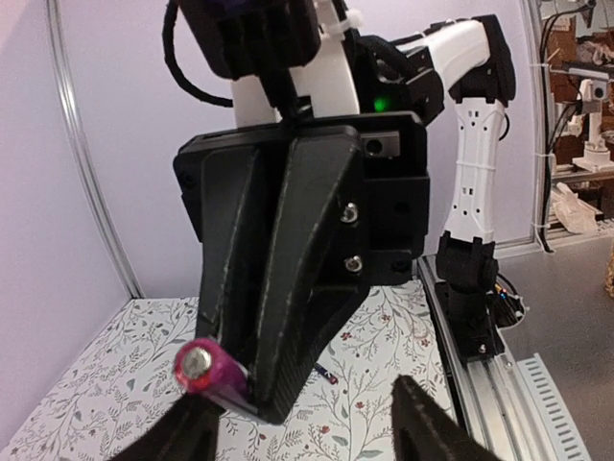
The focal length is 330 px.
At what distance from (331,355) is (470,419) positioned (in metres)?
0.437

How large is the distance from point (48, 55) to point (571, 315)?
1214 mm

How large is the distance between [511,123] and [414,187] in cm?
58.8

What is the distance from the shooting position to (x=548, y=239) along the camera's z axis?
0.605 m

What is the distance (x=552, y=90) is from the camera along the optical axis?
479 millimetres

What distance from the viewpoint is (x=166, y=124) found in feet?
2.084

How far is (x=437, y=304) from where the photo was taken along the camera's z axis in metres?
0.522

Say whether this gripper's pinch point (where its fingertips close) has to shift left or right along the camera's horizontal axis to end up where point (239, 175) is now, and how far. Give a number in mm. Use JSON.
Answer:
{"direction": "left", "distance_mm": 21}

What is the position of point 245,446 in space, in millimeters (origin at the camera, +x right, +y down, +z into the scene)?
(-74, 275, 344)

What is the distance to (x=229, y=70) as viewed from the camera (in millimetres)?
91

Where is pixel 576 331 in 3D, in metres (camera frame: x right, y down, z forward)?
(0.413, 0.160, 0.362)

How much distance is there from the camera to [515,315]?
439mm

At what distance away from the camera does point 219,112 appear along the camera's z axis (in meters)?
0.613

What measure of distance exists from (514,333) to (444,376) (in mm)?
137

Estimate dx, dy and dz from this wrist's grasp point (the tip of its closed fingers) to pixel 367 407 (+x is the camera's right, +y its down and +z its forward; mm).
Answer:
(81, 180, 277)

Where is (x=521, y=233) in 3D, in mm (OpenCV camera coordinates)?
(483, 17, 620)

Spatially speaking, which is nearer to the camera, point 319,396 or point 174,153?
point 319,396

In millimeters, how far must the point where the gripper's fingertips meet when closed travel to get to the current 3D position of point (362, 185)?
68

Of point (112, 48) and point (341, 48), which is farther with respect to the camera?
point (112, 48)

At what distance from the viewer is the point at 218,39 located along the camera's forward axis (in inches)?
3.29

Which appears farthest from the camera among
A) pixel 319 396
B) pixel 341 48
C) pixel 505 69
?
pixel 319 396

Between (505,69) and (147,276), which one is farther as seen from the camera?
(147,276)

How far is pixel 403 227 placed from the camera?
12.7cm

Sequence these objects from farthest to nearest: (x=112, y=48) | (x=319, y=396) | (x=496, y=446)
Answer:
1. (x=112, y=48)
2. (x=319, y=396)
3. (x=496, y=446)

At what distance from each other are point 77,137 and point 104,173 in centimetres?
11.7

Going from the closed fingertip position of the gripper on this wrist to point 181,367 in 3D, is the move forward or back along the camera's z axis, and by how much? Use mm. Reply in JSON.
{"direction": "back", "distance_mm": 42}

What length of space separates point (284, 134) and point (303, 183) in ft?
0.091
